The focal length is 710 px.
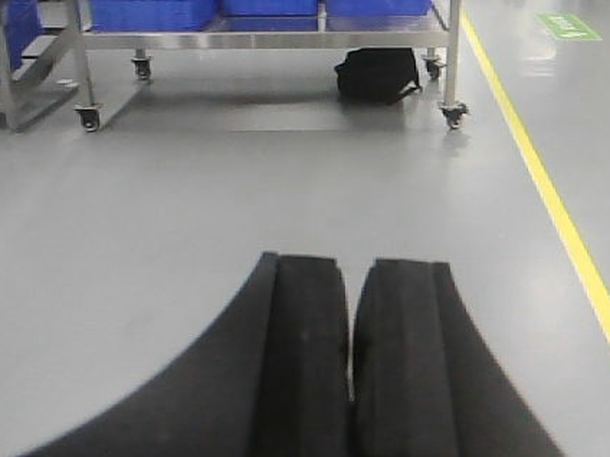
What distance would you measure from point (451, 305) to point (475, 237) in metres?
1.914

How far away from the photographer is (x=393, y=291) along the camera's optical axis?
0.335 ft

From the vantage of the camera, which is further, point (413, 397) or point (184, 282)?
point (184, 282)

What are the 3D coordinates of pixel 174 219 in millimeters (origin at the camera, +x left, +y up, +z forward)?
(374, 29, 2085)

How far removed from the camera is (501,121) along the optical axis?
2747 mm

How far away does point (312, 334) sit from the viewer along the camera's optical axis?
0.099m

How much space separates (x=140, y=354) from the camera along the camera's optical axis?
1576 millimetres

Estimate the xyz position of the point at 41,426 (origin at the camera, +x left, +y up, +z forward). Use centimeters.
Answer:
(48.9, -36.3, 140.8)

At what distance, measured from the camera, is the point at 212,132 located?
266.9cm

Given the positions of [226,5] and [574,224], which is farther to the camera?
[226,5]

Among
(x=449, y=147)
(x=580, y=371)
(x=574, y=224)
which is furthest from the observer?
(x=449, y=147)

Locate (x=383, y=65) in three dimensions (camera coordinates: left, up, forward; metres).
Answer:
(-0.324, 0.674, 2.888)

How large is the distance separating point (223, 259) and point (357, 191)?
0.532 m

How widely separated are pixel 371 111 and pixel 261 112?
44.9 centimetres

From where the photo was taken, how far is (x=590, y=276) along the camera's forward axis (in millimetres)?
1803

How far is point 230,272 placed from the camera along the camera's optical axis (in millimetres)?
1830

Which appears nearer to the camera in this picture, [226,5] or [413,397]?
[413,397]

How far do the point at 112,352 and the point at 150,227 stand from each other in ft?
1.763

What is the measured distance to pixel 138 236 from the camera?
2006 millimetres

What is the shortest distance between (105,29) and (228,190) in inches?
33.72

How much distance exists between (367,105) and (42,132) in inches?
49.76

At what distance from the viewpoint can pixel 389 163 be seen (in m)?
2.398

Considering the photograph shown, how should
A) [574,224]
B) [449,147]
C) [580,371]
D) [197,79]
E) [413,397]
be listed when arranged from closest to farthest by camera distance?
[413,397] < [580,371] < [574,224] < [449,147] < [197,79]
